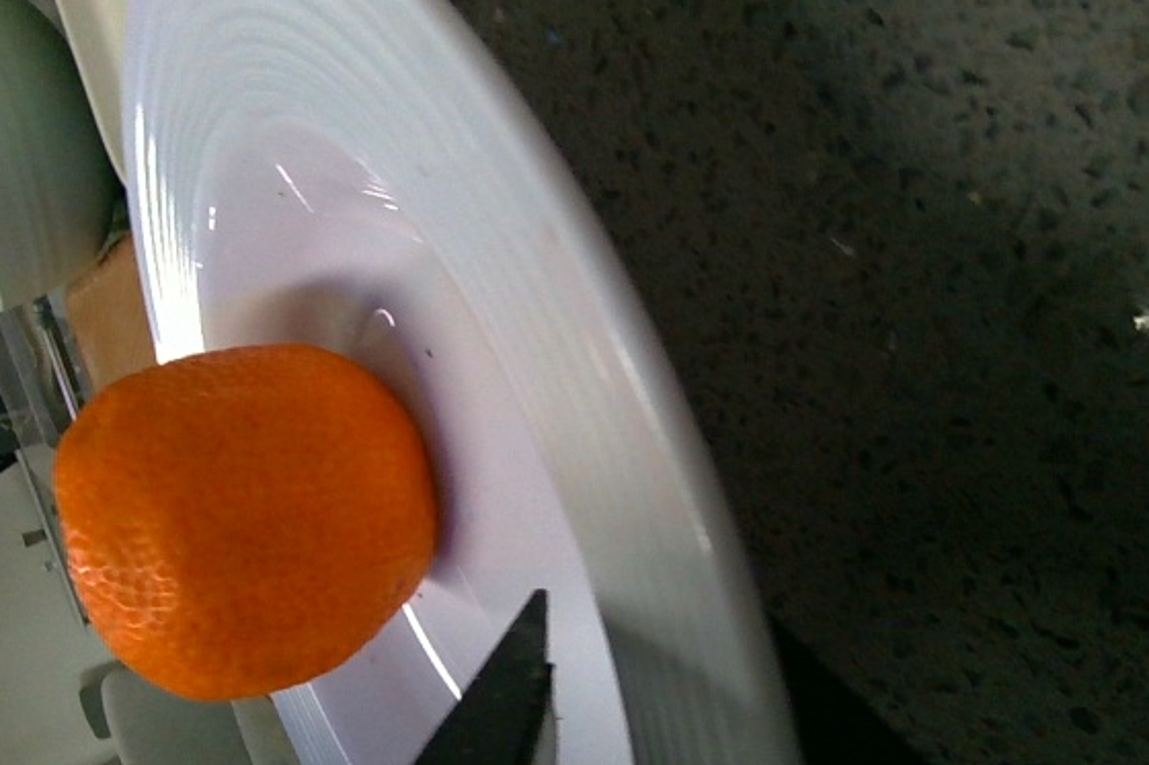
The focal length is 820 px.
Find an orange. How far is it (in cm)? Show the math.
Location: (245, 515)
Edge pixels: (69, 558), (433, 485)
Span in pixels = √((433 − 69)² + (558 − 485)²) = 371 px
Actual span ≈ 6.2 cm
Depth = focal length × actual span / span in pixels = 820 × 6.2 / 371 = 13.7 cm
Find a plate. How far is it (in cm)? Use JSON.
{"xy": [513, 337], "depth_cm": 7.1}
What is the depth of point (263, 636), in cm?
13.5
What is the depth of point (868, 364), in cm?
9.1
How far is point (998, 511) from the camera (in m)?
0.085
